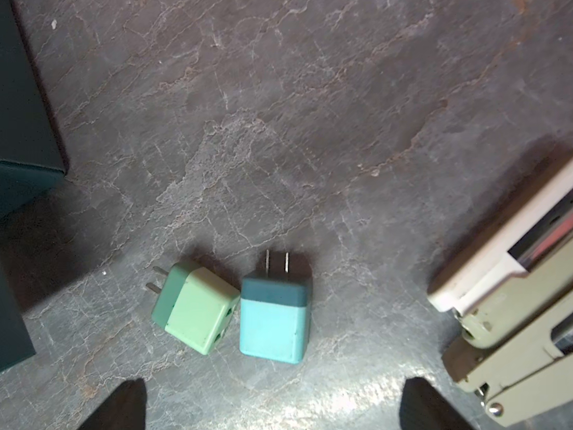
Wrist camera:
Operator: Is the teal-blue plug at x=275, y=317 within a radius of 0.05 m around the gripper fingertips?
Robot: No
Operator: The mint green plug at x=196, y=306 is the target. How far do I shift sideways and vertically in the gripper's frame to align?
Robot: Move the gripper 0.047 m left and 0.066 m down.
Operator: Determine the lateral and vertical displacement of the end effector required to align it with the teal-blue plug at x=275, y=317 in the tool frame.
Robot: In gripper coordinates, pointing the fingers straight at the teal-blue plug at x=275, y=317 calls for a shift of 0.003 m right and 0.061 m down.
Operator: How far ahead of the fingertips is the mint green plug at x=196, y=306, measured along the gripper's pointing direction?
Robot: About 0.109 m along the axis.
